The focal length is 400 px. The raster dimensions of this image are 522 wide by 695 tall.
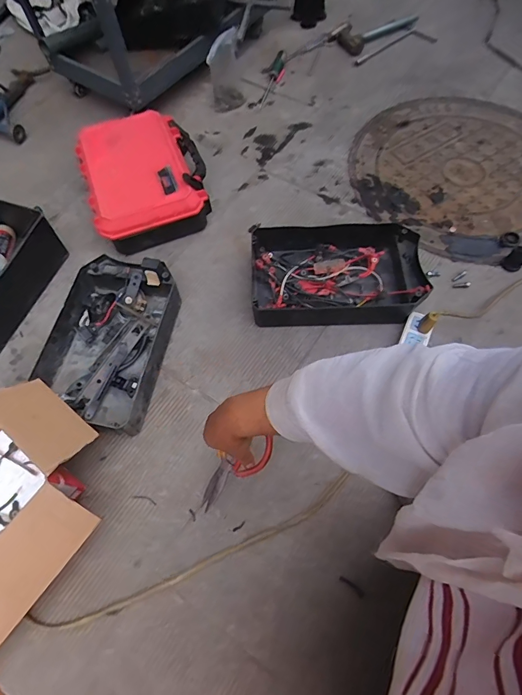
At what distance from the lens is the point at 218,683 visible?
1.965ft

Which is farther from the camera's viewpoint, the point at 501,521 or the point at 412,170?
the point at 412,170

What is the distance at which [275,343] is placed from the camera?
841mm

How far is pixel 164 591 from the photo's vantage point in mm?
655

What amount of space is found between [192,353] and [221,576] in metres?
0.416

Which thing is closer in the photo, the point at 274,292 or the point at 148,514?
the point at 148,514

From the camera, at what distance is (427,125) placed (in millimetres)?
1193

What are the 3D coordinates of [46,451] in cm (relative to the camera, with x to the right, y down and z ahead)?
(-33.9, 16.4, 63.0)

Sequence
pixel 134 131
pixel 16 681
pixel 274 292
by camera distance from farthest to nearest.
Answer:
pixel 134 131 > pixel 274 292 > pixel 16 681

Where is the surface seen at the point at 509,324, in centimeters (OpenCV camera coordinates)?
(54.0, -4.9, 86.8)

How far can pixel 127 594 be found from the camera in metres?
0.652

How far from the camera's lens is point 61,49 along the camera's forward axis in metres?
1.119

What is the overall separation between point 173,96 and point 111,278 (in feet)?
2.273

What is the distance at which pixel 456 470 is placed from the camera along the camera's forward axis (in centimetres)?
25.8

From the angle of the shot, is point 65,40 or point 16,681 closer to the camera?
point 16,681

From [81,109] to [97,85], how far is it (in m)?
0.156

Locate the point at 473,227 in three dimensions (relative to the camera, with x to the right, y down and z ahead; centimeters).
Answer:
(54.8, -31.2, 103.1)

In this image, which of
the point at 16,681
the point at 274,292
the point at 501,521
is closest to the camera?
the point at 501,521

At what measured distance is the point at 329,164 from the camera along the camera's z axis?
3.621ft

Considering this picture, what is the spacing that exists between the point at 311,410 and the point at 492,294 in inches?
28.24

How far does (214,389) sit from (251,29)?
1247 millimetres

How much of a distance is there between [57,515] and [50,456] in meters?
0.089

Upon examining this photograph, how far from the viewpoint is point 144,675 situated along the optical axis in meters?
0.603
